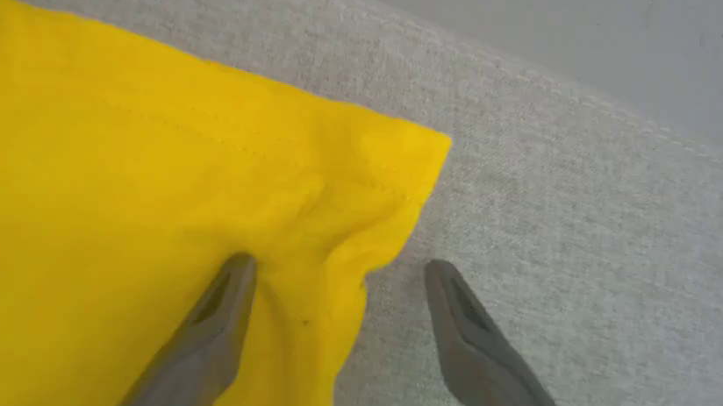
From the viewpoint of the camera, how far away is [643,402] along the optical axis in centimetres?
12.8

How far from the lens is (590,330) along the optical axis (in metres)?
0.131

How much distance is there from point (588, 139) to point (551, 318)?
0.056 meters

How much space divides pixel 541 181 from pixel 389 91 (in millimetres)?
53

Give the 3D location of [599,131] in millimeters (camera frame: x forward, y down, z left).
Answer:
(141, -22, -73)

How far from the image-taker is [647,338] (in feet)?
0.432

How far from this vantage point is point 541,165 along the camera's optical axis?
137mm

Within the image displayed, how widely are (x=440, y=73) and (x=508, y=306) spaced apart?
0.071 meters

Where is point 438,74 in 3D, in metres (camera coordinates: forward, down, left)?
(0.135, -0.038, -0.023)

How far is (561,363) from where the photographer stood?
0.417ft

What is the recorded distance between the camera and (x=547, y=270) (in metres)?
0.131

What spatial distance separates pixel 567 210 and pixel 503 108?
36mm

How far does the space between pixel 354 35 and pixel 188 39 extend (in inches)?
1.88

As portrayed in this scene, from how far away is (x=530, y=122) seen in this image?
0.454 ft

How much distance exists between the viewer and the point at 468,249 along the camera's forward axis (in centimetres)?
12.5

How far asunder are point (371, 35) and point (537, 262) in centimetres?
8.3

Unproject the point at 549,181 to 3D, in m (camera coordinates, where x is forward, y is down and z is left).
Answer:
(0.136, -0.006, -0.057)

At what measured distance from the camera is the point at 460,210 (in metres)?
0.127
